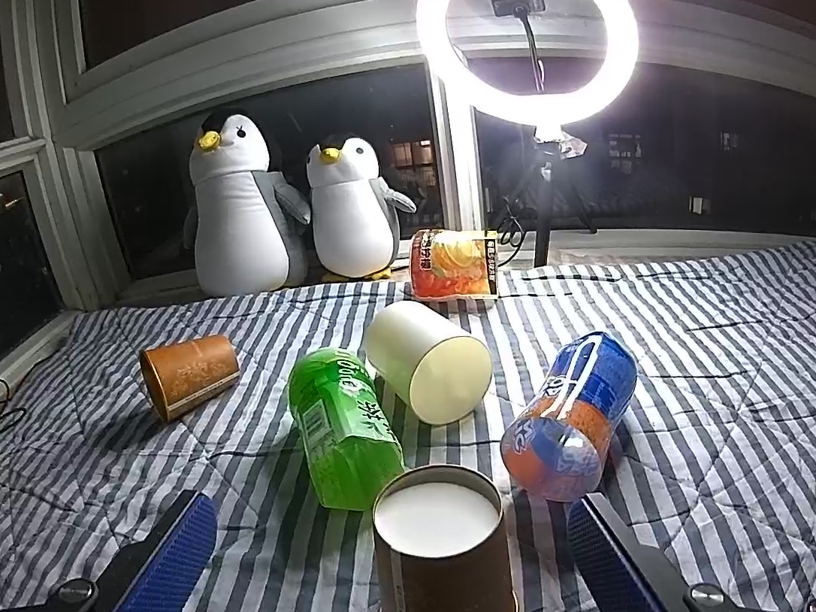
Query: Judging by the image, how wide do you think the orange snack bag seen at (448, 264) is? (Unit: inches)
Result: 3.8in.
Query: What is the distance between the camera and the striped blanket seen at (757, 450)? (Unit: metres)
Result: 0.268m.
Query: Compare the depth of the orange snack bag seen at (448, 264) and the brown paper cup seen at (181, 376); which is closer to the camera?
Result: The brown paper cup.
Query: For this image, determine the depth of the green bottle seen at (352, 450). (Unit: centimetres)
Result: 27.3cm.
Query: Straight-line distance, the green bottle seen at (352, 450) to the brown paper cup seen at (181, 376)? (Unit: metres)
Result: 0.214m.
